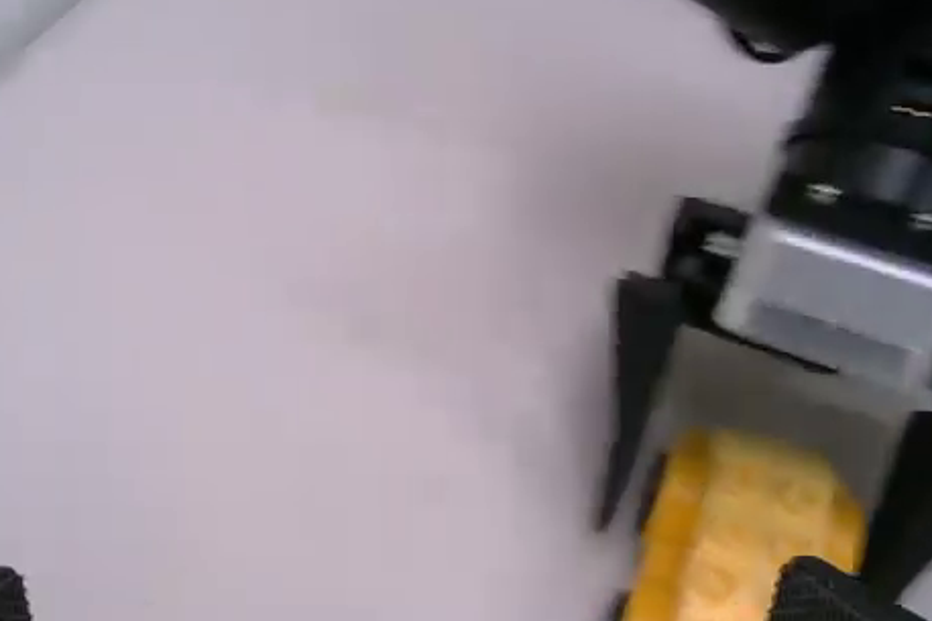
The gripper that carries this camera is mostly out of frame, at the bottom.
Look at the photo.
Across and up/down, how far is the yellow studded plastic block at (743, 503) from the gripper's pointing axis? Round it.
right 4 in / down 3 in
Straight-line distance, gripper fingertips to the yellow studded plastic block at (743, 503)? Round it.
6 in
